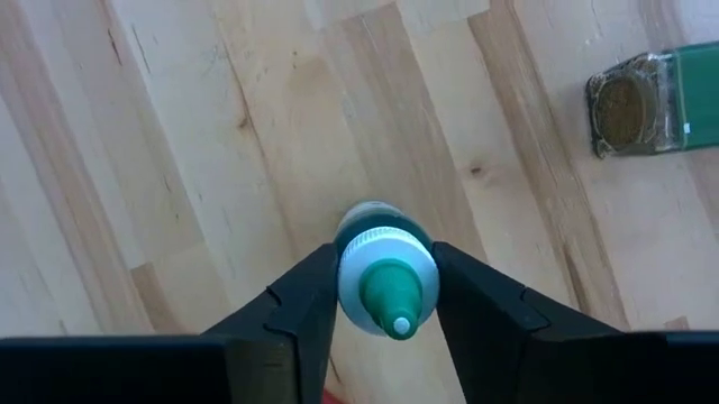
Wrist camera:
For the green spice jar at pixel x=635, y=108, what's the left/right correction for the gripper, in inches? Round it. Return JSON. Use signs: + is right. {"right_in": 4}
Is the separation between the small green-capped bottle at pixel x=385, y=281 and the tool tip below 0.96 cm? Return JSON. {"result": false}
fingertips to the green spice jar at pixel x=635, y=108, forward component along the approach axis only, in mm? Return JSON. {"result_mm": 60}
